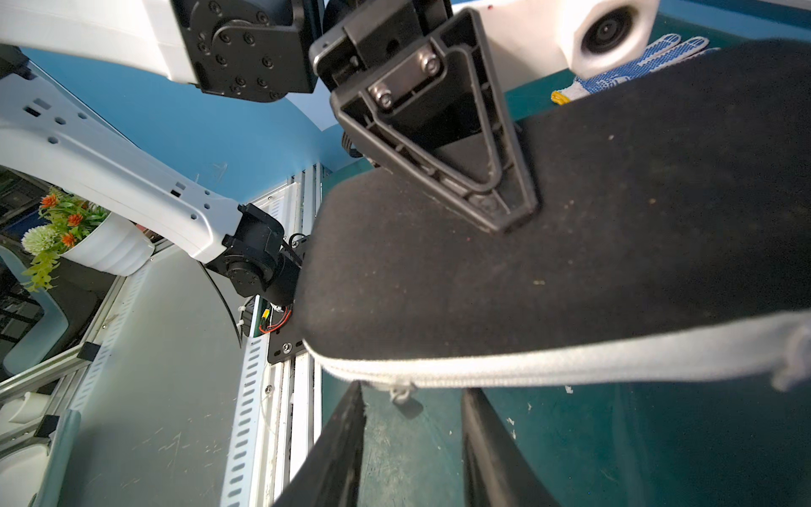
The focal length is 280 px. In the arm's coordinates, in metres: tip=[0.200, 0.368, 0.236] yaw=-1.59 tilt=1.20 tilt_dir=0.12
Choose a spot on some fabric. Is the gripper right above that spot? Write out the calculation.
Fabric: at (665, 240)
Going straight down, the gripper lands at: (407, 402)
Gap right in the image ~ 0.078 m
Gap up in the image ~ 0.023 m
Image right, in the arm's axes = (cos(yaw), sin(yaw)) = (cos(-1.59), sin(-1.59)) = (-0.019, -1.000)
Image up, in the arm's axes = (-sin(yaw), cos(yaw)) = (1.000, -0.019)
Move = gap right * image right + gap up * image up = 0.078 * (-0.019, -1.000) + 0.023 * (1.000, -0.019) = (0.022, -0.078) m
New position = tip + move = (0.200, 0.368) + (0.022, -0.078) = (0.222, 0.290) m
Distance to move = sqrt(0.022**2 + (-0.078)**2) = 0.081 m
Lined up (within 0.02 m)? 0.081 >= 0.02, so no
